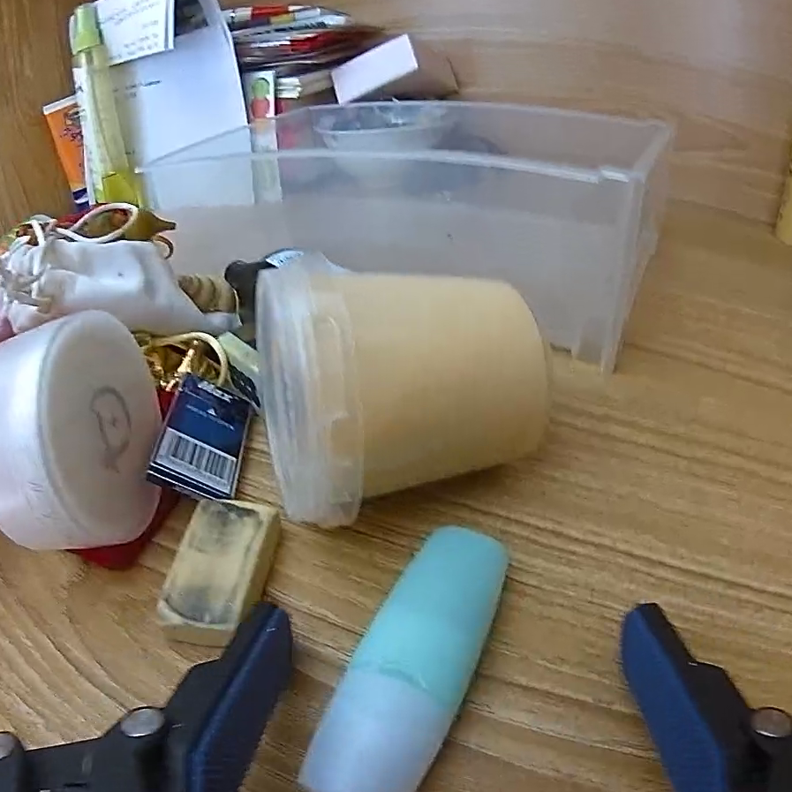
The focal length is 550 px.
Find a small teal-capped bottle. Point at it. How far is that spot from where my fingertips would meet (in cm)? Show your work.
Where the fingertips would meet: pixel (457, 626), depth: about 12.9 cm
Small teal-capped bottle: pixel (386, 722), depth: about 9.2 cm
Forward = object depth - fingertip depth = 9.2 - 12.9 = -3.7 cm
Right of the fingertips: about -1.3 cm
Down from the fingertips: about 0.9 cm
Distance = sqrt(forward^2 + right^2 + down^2) = sqrt((-3.7)^2 + (-1.3)^2 + 0.9^2) = 4.0 cm
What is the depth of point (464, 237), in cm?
18.9
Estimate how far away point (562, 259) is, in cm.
17.8
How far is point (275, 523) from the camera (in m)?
0.140
